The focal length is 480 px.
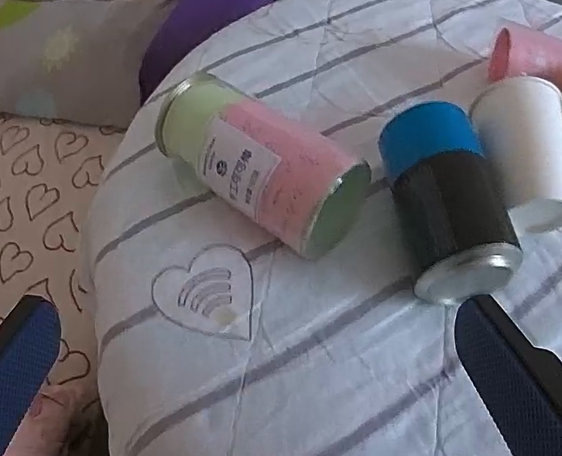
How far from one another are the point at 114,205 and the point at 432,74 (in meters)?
0.287

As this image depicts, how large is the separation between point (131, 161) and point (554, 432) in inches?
13.57

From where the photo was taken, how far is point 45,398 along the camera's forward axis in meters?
0.615

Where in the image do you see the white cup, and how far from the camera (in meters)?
(529, 149), 0.269 meters

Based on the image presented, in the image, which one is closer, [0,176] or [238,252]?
[238,252]

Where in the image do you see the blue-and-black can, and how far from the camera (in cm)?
[447, 199], 24.9 cm

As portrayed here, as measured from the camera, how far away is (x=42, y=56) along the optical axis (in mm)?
971

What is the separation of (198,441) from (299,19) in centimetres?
38.9

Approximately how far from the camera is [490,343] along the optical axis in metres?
0.097

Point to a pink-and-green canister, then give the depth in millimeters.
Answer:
(265, 168), 269 millimeters

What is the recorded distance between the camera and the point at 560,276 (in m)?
0.275

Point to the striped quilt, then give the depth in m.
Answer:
[343,427], 0.241 m

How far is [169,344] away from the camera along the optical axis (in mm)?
274

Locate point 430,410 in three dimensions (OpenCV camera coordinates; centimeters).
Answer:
(8.2, 10.2, 24.2)

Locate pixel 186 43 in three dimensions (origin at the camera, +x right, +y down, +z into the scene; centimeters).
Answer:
(-14.6, -28.2, 68.7)

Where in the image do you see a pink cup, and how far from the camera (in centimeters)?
(532, 56), 32.0 centimeters

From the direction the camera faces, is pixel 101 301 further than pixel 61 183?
No

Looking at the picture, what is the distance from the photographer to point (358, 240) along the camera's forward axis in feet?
1.002

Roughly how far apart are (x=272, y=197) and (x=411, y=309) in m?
0.107

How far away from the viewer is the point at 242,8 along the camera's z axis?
75.8 centimetres

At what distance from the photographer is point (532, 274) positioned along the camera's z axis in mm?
280

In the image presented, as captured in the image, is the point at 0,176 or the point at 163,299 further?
the point at 0,176
